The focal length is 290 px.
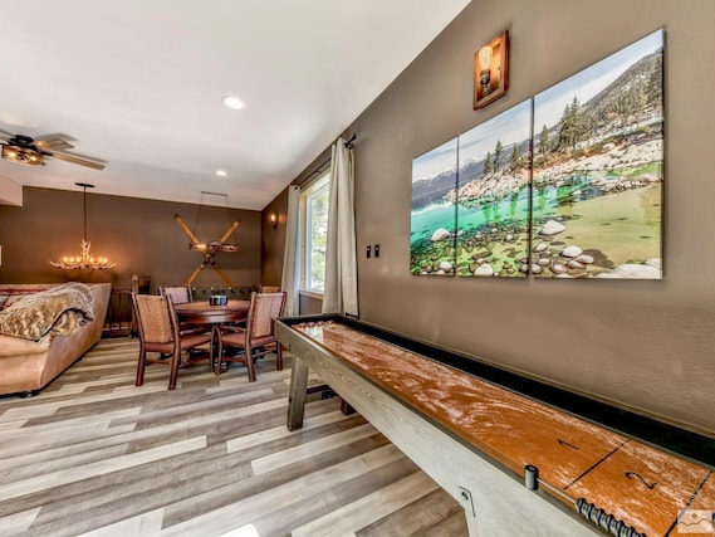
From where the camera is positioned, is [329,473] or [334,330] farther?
[334,330]

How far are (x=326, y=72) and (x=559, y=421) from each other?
2583mm

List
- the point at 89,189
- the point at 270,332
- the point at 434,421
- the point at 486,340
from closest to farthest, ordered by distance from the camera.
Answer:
the point at 434,421, the point at 486,340, the point at 270,332, the point at 89,189

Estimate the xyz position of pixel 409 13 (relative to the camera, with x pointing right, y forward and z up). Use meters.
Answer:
(0.32, 1.73, 1.52)

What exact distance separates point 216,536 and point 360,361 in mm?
970

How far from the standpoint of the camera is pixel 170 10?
70.0 inches

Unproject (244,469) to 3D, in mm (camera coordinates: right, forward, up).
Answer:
(-659, 1775, -1192)

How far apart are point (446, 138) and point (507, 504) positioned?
5.97ft

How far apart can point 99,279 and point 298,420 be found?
6.22 metres

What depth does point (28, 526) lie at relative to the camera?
1.43 metres

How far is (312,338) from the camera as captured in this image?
74.1 inches

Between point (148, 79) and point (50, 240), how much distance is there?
542 centimetres

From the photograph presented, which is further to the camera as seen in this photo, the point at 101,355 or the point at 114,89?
the point at 101,355

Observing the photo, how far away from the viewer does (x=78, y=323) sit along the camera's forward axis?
322 centimetres

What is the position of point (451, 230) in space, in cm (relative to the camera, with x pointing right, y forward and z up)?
(58, 175, 23)

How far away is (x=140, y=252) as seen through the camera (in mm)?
6356

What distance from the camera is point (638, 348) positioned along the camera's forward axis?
980 millimetres

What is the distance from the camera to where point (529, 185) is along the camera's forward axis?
131 centimetres

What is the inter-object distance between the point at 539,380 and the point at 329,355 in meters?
0.98

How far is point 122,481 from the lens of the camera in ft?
5.60

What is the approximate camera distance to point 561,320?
1212 mm

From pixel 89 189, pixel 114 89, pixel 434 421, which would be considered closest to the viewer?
pixel 434 421

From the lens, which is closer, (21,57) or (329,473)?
(329,473)
